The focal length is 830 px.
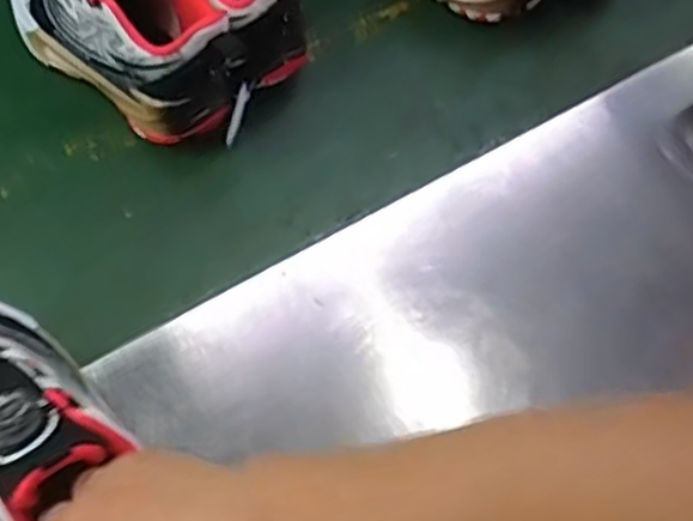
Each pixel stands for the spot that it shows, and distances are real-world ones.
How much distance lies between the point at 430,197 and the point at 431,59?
0.508ft

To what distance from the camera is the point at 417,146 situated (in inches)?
26.39

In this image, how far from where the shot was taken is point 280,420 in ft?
1.72

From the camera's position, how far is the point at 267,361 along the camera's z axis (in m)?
0.54

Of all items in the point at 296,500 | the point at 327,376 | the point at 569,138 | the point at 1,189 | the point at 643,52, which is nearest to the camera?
the point at 296,500

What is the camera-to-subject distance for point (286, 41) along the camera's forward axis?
637 mm

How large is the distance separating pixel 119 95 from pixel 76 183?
7.7 centimetres

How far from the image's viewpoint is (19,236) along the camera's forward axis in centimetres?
57.9

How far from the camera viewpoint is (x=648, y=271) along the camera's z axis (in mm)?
631

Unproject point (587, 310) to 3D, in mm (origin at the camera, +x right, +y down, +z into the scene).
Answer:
(163, 34, 606)

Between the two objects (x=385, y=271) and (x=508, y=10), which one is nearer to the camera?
(x=385, y=271)

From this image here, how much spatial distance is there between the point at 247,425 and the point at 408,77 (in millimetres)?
339

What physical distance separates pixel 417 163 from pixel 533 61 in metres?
0.16

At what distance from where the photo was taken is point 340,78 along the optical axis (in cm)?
69.8

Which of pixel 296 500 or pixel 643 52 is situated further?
pixel 643 52

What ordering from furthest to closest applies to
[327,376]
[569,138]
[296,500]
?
[569,138] → [327,376] → [296,500]

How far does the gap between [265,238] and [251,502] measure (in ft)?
1.07

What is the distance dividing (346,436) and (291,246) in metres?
0.15

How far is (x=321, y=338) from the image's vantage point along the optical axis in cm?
55.3

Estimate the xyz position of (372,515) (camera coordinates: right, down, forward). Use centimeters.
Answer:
(0.8, 9.1, 30.3)

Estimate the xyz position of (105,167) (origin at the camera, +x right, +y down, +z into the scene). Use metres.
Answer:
(-0.185, -0.072, 0.621)

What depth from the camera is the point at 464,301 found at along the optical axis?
58.7 cm
